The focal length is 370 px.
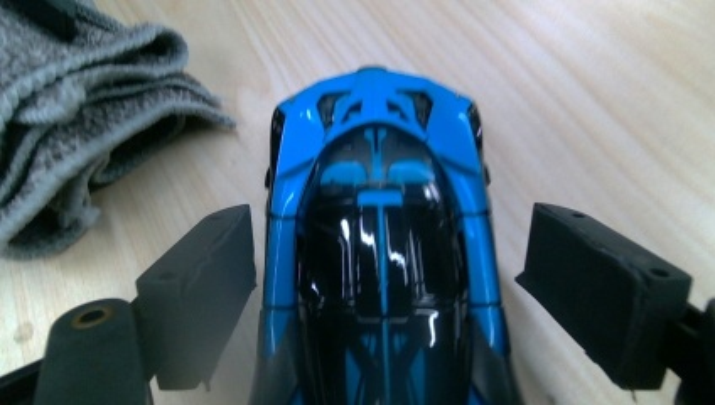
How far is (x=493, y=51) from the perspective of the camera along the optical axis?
0.158 metres

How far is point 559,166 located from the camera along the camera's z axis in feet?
0.442

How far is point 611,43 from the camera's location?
15.6 centimetres

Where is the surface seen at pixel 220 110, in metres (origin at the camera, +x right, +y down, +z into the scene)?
(-0.057, -0.038, 0.151)

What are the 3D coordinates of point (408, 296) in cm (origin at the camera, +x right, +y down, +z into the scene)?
(1.2, 2.2, 8.6)

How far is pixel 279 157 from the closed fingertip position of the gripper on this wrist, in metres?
0.039

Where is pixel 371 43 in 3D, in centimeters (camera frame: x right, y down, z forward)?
(0.7, -7.1, 16.3)

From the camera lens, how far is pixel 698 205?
0.126 metres

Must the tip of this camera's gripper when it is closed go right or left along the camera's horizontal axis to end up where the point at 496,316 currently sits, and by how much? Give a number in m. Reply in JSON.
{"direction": "right", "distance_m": 0.027}

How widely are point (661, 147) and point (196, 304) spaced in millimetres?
163

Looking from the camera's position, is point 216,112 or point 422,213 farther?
point 216,112

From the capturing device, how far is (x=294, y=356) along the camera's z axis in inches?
3.36

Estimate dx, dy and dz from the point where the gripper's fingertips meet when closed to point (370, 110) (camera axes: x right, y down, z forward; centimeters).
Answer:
(-0.5, -3.6, 0.8)

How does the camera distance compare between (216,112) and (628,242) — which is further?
(216,112)

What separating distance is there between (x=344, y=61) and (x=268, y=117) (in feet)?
0.137

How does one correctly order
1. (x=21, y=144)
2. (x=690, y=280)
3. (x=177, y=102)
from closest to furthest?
(x=690, y=280) → (x=21, y=144) → (x=177, y=102)

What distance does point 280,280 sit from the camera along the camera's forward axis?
0.098 meters

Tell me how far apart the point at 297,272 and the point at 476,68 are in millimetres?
116

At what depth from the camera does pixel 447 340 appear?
0.085 metres

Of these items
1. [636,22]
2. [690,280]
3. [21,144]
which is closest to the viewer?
[690,280]

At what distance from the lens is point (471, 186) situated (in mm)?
107

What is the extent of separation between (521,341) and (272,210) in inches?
3.38

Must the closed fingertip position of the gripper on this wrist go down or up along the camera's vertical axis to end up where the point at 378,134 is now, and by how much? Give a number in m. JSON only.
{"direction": "up", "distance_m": 0.028}

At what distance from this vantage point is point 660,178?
5.15 inches

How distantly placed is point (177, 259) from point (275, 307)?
3.4 cm
